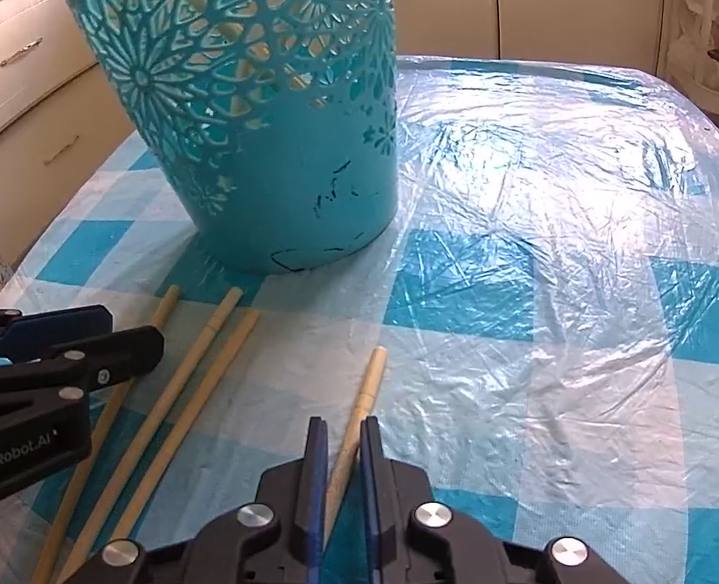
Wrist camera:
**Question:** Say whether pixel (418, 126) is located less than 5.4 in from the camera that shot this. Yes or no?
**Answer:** No.

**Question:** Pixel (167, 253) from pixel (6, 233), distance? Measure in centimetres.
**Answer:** Roughly 108 cm.

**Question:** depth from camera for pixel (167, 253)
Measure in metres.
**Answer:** Roughly 0.21 m.

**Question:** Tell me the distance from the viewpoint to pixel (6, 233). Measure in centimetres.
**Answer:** Roughly 87 cm.

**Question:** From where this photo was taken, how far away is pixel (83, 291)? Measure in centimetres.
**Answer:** Roughly 20 cm.

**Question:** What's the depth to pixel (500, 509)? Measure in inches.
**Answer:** Roughly 4 in.

